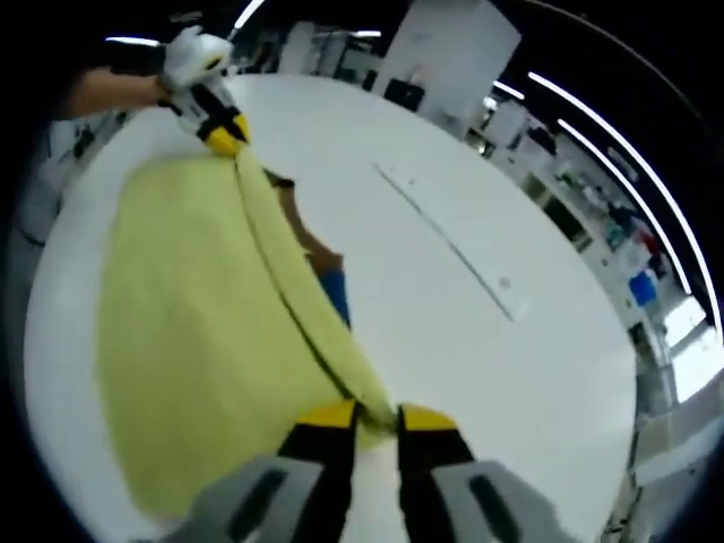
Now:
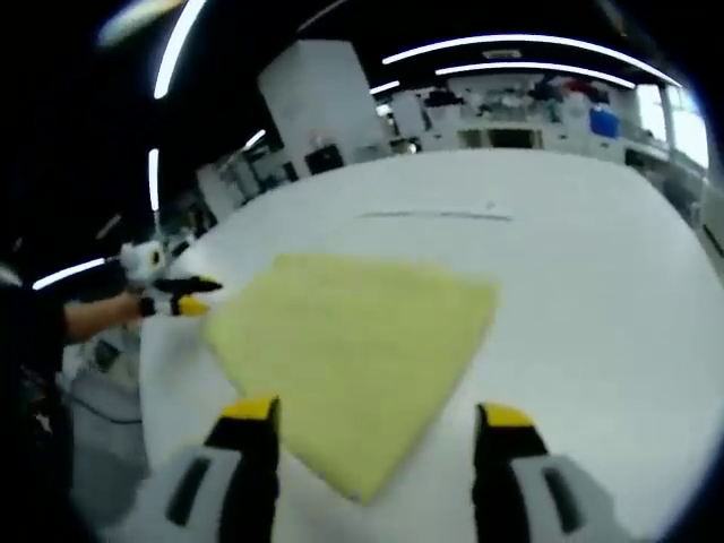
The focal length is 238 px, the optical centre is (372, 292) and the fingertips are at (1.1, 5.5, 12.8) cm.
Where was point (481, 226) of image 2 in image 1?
[480, 300]
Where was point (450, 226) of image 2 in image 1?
[448, 270]
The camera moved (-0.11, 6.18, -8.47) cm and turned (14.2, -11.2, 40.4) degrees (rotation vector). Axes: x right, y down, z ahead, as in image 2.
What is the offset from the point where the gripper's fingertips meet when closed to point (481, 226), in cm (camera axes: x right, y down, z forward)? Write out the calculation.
In image 1: (480, 300)
Lens distortion: too large to triangulate
Depth by eye: about 29.4 cm
Right of the camera: about 15.1 cm
Down from the camera: about -9.1 cm
From the fingertips = (right, down, depth) - fingertips = (15.1, -9.1, 29.4) - (1.1, 5.5, 12.8) = (14.0, -14.6, 16.6) cm
Between the fingers? no
